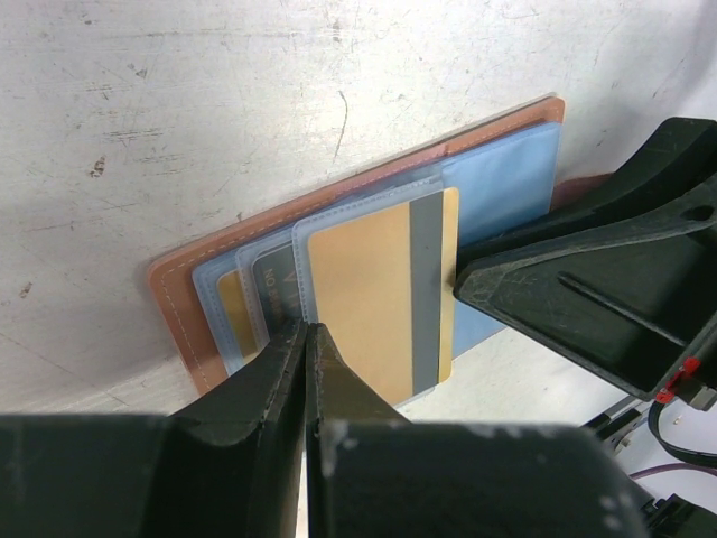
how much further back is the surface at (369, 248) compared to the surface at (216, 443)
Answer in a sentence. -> Along the optical axis, the surface at (369, 248) is offset behind the surface at (216, 443) by 11.5 cm.
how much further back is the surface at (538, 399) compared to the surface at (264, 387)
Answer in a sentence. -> Along the optical axis, the surface at (538, 399) is offset behind the surface at (264, 387) by 25.7 cm.
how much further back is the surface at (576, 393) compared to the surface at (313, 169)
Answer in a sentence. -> Along the optical axis, the surface at (576, 393) is offset behind the surface at (313, 169) by 25.2 cm.
